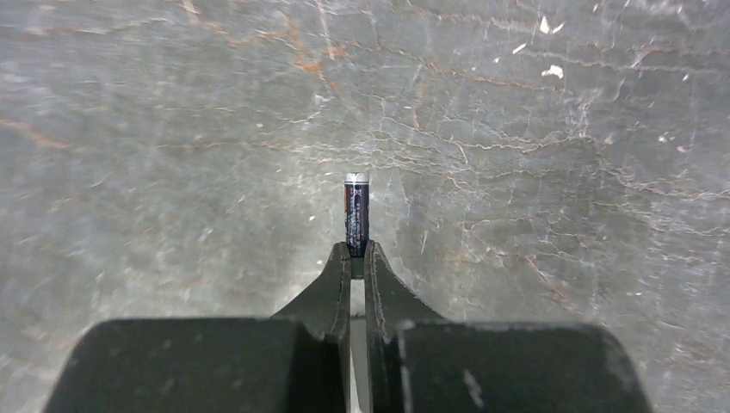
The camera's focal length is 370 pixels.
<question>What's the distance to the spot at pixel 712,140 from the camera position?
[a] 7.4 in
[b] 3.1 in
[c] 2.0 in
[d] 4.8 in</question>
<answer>[a] 7.4 in</answer>
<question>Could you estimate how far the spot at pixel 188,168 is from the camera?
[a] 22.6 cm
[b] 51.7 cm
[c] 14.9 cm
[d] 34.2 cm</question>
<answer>[a] 22.6 cm</answer>
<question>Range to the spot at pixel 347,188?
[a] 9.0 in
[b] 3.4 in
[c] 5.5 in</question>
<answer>[c] 5.5 in</answer>
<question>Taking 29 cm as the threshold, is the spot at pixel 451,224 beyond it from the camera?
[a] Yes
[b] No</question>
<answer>[b] No</answer>
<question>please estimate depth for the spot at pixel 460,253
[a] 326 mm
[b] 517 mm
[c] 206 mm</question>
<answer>[c] 206 mm</answer>
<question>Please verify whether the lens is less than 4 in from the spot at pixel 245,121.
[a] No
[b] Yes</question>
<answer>[a] No</answer>
